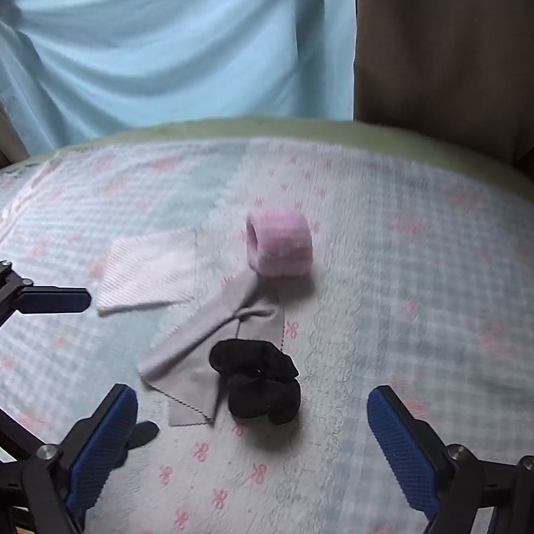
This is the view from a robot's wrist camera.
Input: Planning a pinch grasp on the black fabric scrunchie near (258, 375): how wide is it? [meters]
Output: 0.052 meters
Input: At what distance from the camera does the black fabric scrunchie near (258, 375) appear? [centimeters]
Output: 19.7 centimeters
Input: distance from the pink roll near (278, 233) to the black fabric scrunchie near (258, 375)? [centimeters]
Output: 11.9 centimeters
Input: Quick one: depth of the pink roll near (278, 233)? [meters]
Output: 0.246 meters
